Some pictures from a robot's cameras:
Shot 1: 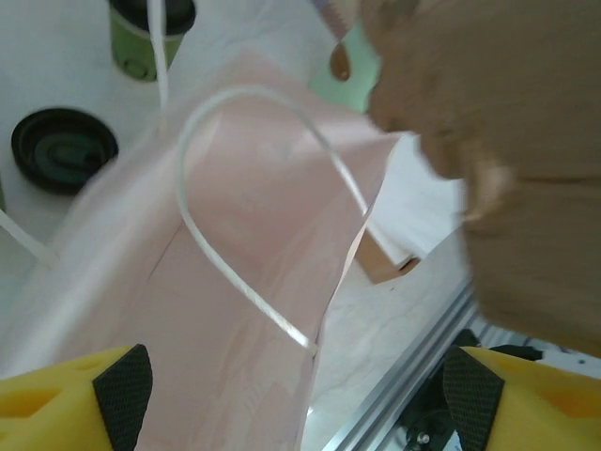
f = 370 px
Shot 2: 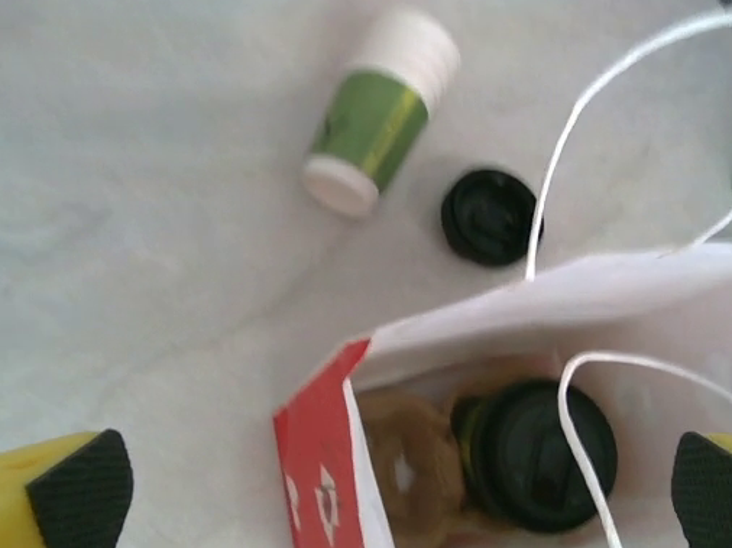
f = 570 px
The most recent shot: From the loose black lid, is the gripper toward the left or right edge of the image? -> Left.
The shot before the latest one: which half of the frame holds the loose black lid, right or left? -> Left.
